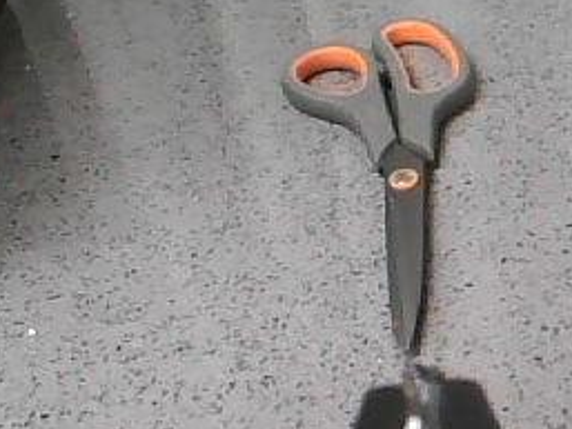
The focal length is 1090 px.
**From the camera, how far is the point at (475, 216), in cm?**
37.3cm.

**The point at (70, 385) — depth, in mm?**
345mm.

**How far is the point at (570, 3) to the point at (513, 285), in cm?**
19.4cm.

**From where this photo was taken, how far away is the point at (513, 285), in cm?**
34.2cm.

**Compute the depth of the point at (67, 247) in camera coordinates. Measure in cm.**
40.1cm.

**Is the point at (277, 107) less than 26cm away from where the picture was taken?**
No.

